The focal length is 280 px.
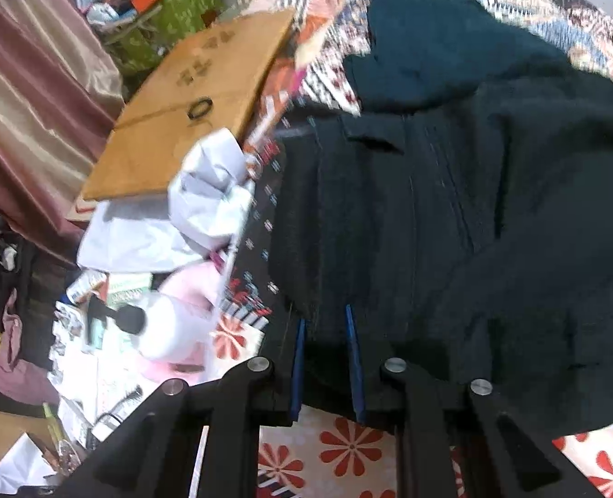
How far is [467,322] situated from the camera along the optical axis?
117 millimetres

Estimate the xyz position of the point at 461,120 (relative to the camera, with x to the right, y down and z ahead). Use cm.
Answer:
(11.0, -9.2, 16.3)

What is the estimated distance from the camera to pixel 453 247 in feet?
0.457

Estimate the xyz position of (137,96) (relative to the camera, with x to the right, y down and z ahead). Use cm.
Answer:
(-37.5, -32.5, 46.4)

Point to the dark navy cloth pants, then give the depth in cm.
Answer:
(484, 219), 13.6 cm

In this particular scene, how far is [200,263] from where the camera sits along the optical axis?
339 mm

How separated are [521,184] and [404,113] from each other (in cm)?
15.5

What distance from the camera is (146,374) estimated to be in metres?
0.318

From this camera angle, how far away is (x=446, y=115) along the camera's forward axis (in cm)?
17.8

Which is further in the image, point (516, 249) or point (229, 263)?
point (229, 263)

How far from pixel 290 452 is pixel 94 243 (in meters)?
0.553

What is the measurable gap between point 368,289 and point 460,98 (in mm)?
218

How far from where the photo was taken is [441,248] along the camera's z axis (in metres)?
0.142

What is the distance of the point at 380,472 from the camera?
0.111m

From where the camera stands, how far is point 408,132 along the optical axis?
0.182 meters

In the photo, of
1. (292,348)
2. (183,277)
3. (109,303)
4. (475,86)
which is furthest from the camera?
(109,303)

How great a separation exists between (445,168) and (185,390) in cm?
18.1

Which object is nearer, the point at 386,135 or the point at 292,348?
the point at 292,348
